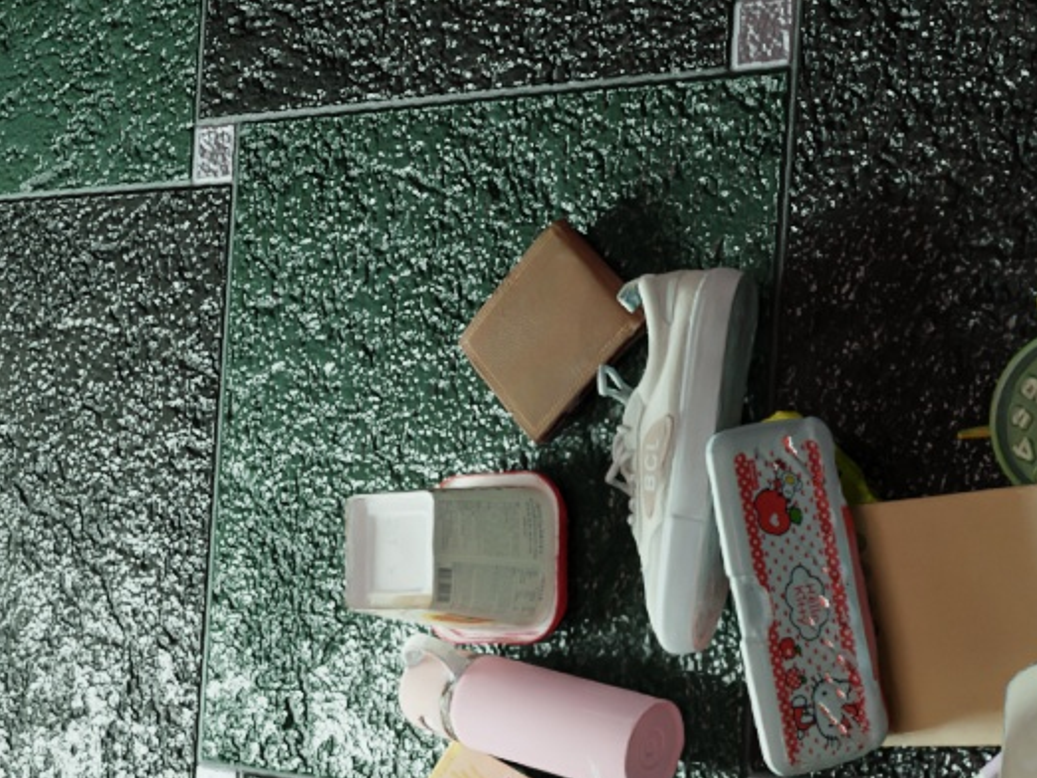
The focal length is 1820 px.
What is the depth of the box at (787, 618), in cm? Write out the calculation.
Opposite edges: (764, 421), (833, 768)
Actual size ~ 20.5 cm
Size in pixels = sqrt((833 - 764)**2 + (768 - 421)**2) = 354 px
Distance from the camera = focal length * actual size / size in pixels = 1820 * 20.5 / 354 = 105.4 cm
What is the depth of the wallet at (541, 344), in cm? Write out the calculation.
Opposite edges: (610, 265), (494, 397)
Actual size ~ 11.8 cm
Size in pixels = sqrt((610 - 494)**2 + (397 - 265)**2) = 176 px
Distance from the camera = focal length * actual size / size in pixels = 1820 * 11.8 / 176 = 122.0 cm
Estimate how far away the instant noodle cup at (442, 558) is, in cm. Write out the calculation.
Opposite edges: (344, 558), (566, 558)
Actual size ~ 14.7 cm
Size in pixels = 566 - 344 = 222 px
Distance from the camera = focal length * actual size / size in pixels = 1820 * 14.7 / 222 = 120.5 cm
